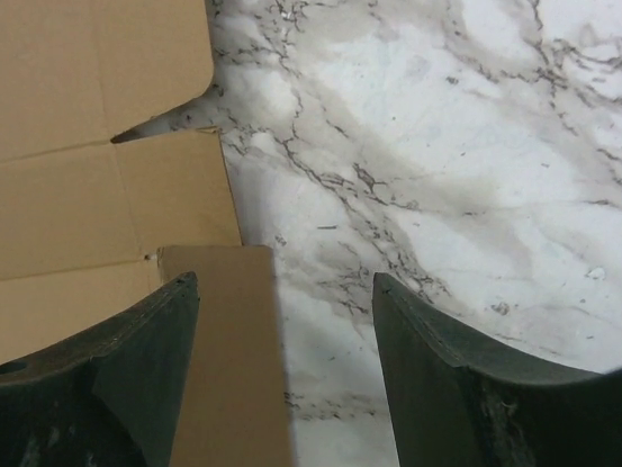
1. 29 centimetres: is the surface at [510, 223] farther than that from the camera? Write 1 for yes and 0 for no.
0
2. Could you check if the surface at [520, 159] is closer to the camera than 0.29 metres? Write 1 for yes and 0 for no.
1
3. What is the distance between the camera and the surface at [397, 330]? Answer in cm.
About 11.1 centimetres from the camera.
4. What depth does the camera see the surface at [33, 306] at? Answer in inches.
It's roughly 9.0 inches from the lens.
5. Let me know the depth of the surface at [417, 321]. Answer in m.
It's 0.099 metres away.
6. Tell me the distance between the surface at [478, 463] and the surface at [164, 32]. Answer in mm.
Just about 209 millimetres.
